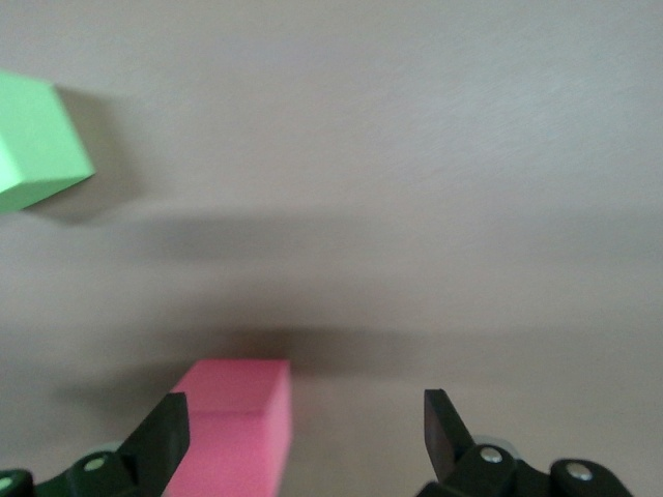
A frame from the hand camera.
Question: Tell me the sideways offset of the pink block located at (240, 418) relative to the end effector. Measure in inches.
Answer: 1.5 inches to the left

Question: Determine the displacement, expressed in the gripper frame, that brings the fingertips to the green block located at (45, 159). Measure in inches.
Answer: 5.7 inches to the left, 4.0 inches up, 2.5 inches forward

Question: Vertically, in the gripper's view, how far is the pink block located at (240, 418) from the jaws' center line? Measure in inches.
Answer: 1.4 inches down

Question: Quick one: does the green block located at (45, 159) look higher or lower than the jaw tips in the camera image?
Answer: higher

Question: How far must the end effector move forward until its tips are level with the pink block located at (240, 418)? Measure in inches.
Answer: 1.8 inches

